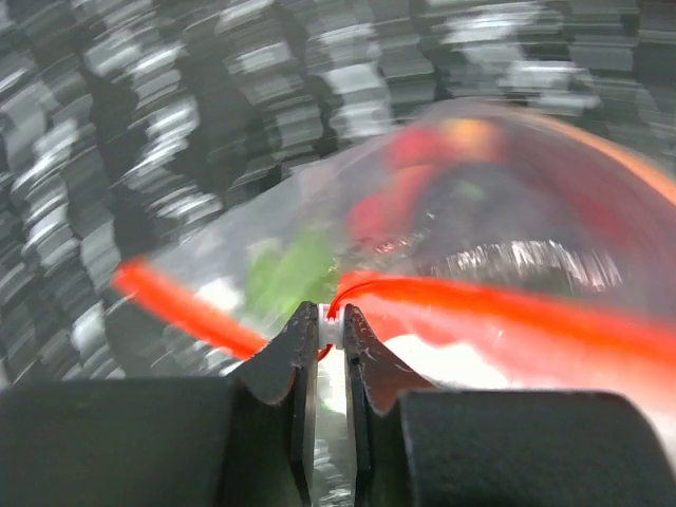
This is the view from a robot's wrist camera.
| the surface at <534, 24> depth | 11.6 inches. |
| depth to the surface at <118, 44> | 13.1 inches. |
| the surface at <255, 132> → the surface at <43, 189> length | 7.7 inches. |
